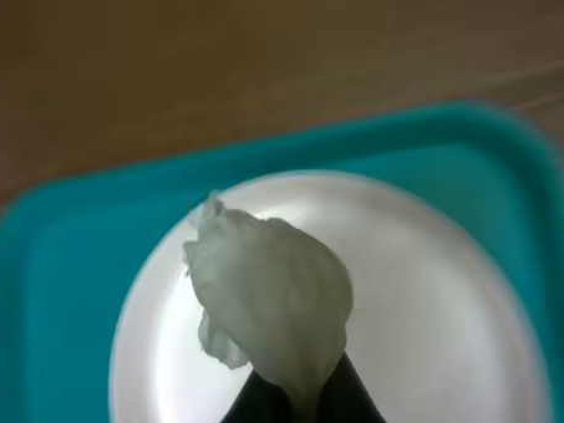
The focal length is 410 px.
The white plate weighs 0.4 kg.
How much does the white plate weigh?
0.4 kg

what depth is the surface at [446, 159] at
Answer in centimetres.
18.7

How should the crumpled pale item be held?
Pinch it gently so it doesn't tear or slip.

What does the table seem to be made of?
Brown wood

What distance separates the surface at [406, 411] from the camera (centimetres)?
16.9

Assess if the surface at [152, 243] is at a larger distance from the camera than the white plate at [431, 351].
yes

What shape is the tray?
The tray is a rectangle with rounded corners.

